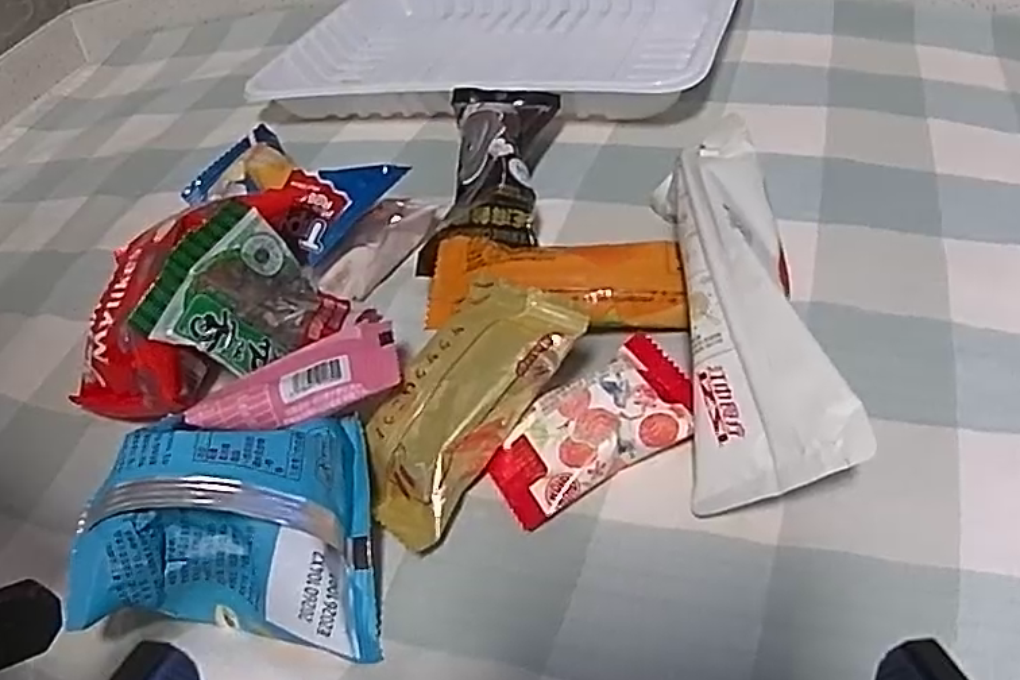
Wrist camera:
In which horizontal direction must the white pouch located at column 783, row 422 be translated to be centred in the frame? left
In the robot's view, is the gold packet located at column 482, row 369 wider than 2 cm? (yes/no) yes
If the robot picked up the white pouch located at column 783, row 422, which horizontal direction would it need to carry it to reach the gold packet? left
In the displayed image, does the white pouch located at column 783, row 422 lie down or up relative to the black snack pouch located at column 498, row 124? down
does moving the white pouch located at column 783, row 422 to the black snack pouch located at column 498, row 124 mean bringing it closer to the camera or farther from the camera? farther
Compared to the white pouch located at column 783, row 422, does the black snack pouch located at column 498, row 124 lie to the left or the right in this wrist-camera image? left
